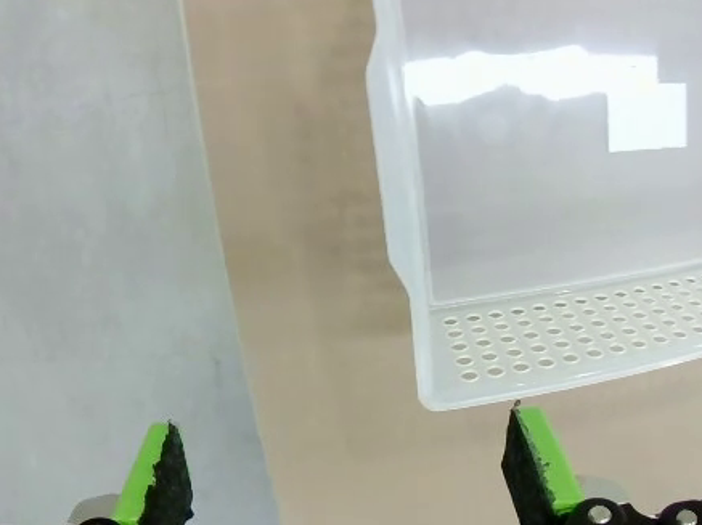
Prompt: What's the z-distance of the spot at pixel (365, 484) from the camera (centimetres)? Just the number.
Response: 35.1

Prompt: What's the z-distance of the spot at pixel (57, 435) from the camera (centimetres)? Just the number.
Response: 136.8

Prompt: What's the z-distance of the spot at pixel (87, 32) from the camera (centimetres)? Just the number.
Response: 103.8

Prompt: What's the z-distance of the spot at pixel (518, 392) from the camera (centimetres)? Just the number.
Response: 23.9

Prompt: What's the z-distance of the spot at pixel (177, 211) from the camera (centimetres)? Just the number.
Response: 116.9

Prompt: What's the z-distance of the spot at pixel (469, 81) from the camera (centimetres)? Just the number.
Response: 26.8

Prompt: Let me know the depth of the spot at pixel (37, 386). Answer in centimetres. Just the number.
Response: 131.7

